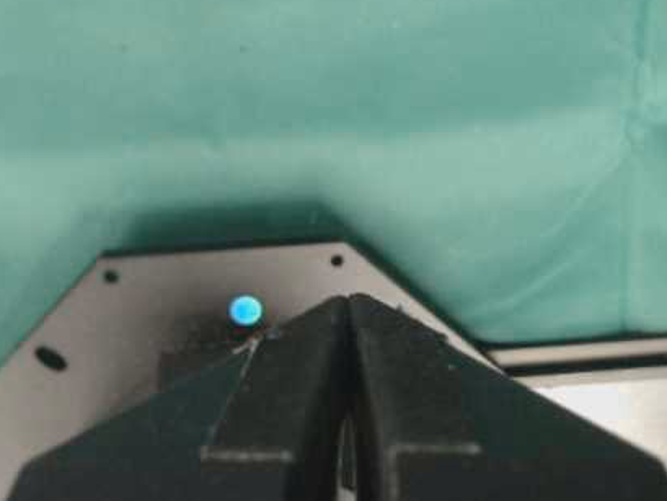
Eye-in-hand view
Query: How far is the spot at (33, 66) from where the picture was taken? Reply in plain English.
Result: The camera sees the spot at (33, 66) at a depth of 33.4 centimeters.
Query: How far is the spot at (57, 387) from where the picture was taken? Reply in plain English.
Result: The camera sees the spot at (57, 387) at a depth of 36.6 centimeters.
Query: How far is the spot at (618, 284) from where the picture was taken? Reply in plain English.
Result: The camera sees the spot at (618, 284) at a depth of 38.7 centimeters.
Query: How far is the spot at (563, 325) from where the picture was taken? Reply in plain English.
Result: The camera sees the spot at (563, 325) at a depth of 39.2 centimeters.
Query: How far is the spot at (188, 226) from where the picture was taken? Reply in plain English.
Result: The camera sees the spot at (188, 226) at a depth of 36.1 centimeters.
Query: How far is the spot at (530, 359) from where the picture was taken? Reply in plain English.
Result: The camera sees the spot at (530, 359) at a depth of 39.4 centimeters.
